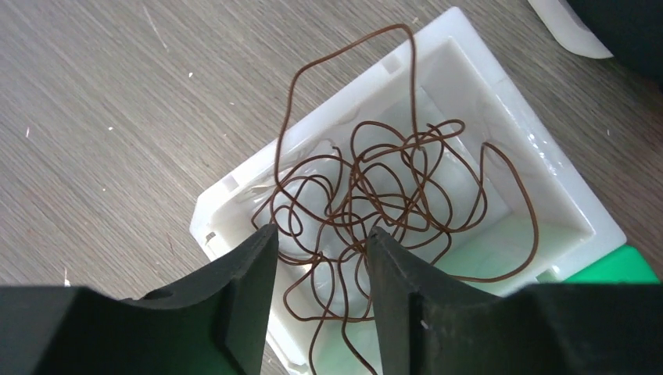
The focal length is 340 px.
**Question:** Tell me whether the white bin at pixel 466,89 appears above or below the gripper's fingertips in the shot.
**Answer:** above

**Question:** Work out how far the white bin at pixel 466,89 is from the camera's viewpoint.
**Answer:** 15.1 cm

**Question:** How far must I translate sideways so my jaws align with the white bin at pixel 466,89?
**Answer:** 6.6 cm right

